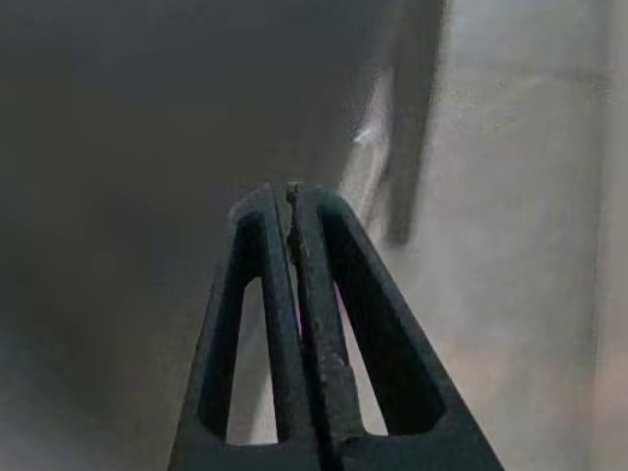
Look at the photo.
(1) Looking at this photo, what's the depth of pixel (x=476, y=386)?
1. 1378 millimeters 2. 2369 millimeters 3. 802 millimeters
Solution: 3
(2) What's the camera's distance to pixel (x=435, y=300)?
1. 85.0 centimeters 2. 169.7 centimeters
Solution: 1
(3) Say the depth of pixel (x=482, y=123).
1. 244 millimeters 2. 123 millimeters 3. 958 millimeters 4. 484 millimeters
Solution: 3
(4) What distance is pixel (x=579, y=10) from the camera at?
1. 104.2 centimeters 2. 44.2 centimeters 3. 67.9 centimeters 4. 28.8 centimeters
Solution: 1
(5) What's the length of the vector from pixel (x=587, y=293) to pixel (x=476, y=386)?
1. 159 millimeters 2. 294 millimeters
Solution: 1
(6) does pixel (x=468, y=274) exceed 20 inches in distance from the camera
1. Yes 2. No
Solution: 1
